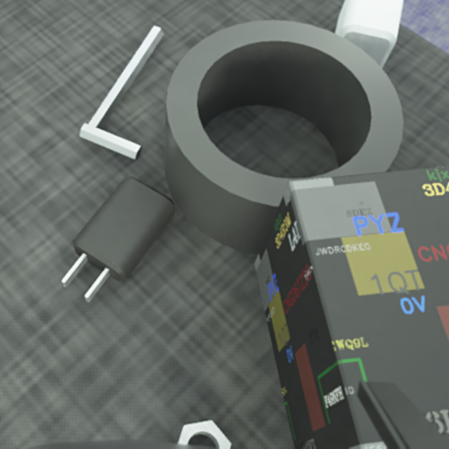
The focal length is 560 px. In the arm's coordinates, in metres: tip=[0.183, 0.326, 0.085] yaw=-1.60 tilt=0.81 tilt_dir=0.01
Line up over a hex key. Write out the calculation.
Hex key: pixel (115, 97)
Spot straight below the gripper: (142, 439)
Error right in the image: about -0.020 m
Error up in the image: about 0.169 m
Image right, in the arm's axes = (cos(yaw), sin(yaw)) = (cos(-1.60), sin(-1.60)) = (-0.029, -1.000)
Image up, in the arm's axes = (-sin(yaw), cos(yaw)) = (1.000, -0.029)
Move = error right * image right + error up * image up = -0.020 * (-0.029, -1.000) + 0.169 * (1.000, -0.029) = (0.170, 0.015) m
New position = tip + move = (0.183, 0.326) + (0.170, 0.015) = (0.353, 0.341) m
Distance to move = sqrt(0.170^2 + 0.015^2) = 0.171 m
Lined up before the move (within 0.02 m)? 0.171 >= 0.02, so no
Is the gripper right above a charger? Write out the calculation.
Charger: pixel (121, 231)
Spot straight below the gripper: (142, 439)
Error right in the image: about -0.013 m
Error up in the image: about 0.086 m
Image right, in the arm's axes = (cos(yaw), sin(yaw)) = (cos(-1.60), sin(-1.60)) = (-0.029, -1.000)
Image up, in the arm's axes = (-sin(yaw), cos(yaw)) = (1.000, -0.029)
Move = error right * image right + error up * image up = -0.013 * (-0.029, -1.000) + 0.086 * (1.000, -0.029) = (0.086, 0.011) m
New position = tip + move = (0.183, 0.326) + (0.086, 0.011) = (0.269, 0.337) m
Distance to move = sqrt(0.086^2 + 0.011^2) = 0.087 m
Lined up (within 0.02 m)? 0.087 >= 0.02, so no
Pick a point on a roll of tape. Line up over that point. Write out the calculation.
Roll of tape: pixel (279, 80)
Spot straight below the gripper: (142, 439)
Error right in the image: about 0.065 m
Error up in the image: about 0.171 m
Image right, in the arm's axes = (cos(yaw), sin(yaw)) = (cos(-1.60), sin(-1.60)) = (-0.029, -1.000)
Image up, in the arm's axes = (-sin(yaw), cos(yaw)) = (1.000, -0.029)
Move = error right * image right + error up * image up = 0.065 * (-0.029, -1.000) + 0.171 * (1.000, -0.029) = (0.169, -0.070) m
New position = tip + move = (0.183, 0.326) + (0.169, -0.070) = (0.352, 0.256) m
Distance to move = sqrt(0.169^2 + (-0.070)^2) = 0.183 m
Lined up before the move (within 0.02 m)? 0.183 >= 0.02, so no
